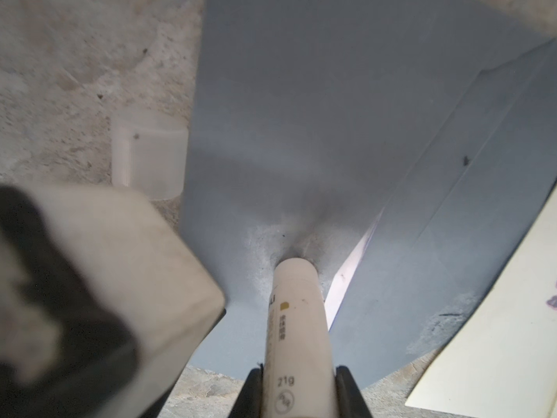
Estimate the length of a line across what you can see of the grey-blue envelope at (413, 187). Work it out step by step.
True size ~ 15.4 cm
Edges: (187, 161), (543, 203)
Size in pixels = sqrt((543 - 187)**2 + (203 - 161)**2) = 358 px
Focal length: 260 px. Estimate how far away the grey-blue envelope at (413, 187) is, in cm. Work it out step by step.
Distance from the camera = focal length * true size / size in pixels = 260 * 15.4 / 358 = 11.2 cm
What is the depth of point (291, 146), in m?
0.109
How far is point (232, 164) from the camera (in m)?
0.115
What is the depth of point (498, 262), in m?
0.128
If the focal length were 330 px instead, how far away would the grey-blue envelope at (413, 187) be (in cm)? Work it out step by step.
Distance from the camera = focal length * true size / size in pixels = 330 * 15.4 / 358 = 14.2 cm
